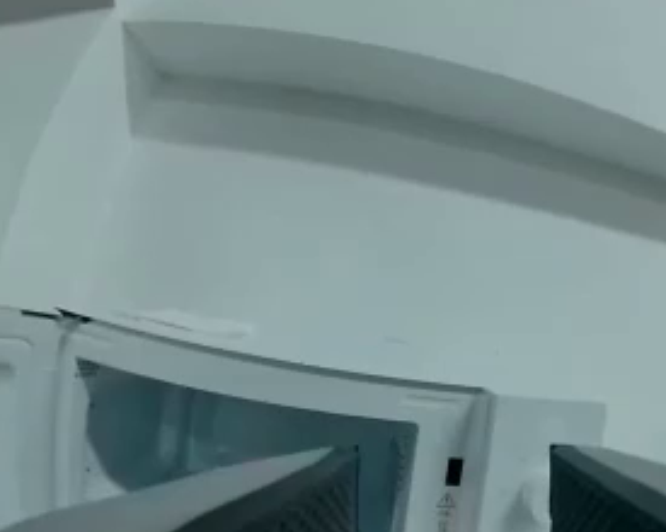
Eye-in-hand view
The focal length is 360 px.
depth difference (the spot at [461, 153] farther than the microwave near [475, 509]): 44.4cm
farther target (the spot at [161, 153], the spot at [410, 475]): the spot at [161, 153]
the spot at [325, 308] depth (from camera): 63.0cm
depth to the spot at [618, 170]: 62.0cm
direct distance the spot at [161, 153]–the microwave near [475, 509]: 77.0cm
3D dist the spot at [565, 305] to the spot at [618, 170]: 35.5cm
